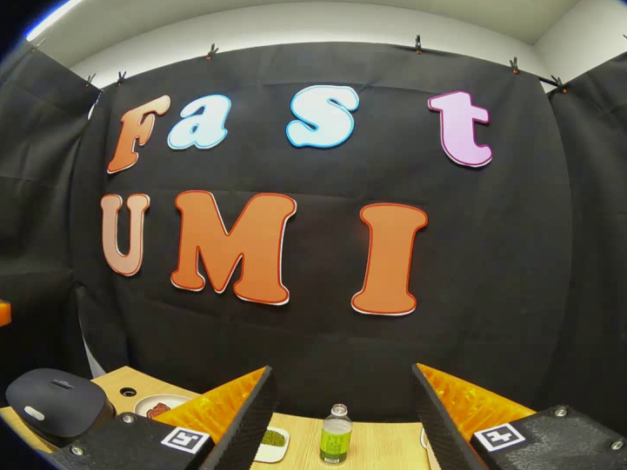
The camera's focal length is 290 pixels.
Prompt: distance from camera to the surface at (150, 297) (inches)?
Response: 29.6 inches from the camera.

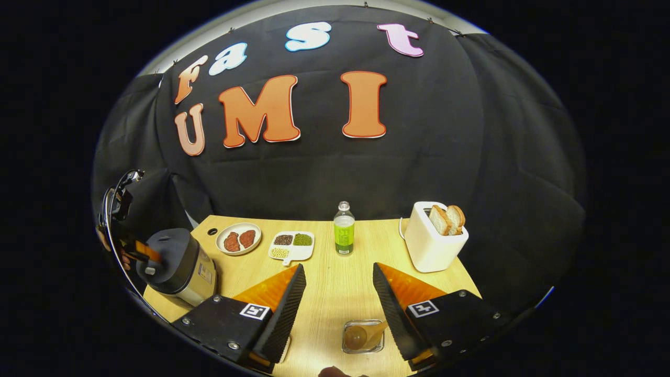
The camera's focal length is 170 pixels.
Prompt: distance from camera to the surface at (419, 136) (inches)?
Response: 22.7 inches from the camera.

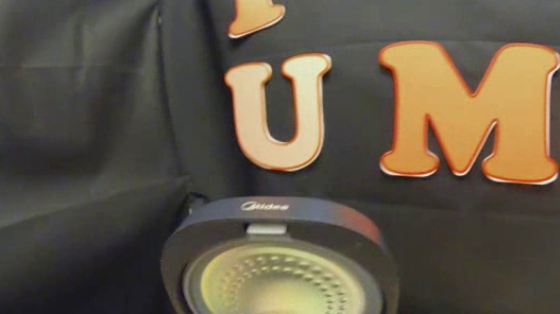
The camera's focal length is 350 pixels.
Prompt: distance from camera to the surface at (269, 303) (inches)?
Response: 9.0 inches from the camera.

